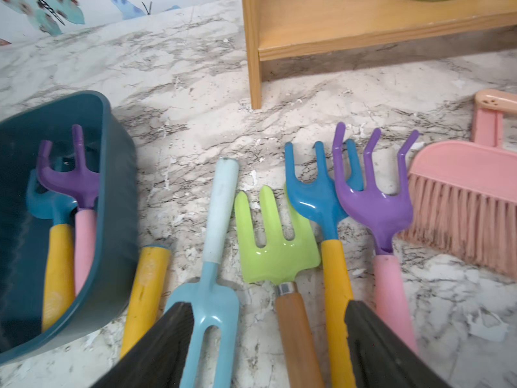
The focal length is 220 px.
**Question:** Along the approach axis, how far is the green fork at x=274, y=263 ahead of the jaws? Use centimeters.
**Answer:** 8.4 centimeters.

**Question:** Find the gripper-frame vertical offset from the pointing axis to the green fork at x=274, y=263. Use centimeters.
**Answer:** Down by 5.0 centimeters.

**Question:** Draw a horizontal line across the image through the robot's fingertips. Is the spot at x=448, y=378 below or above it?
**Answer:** Below.

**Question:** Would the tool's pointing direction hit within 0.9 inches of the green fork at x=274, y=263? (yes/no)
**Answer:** No.

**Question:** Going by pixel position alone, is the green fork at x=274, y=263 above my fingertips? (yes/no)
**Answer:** Yes.

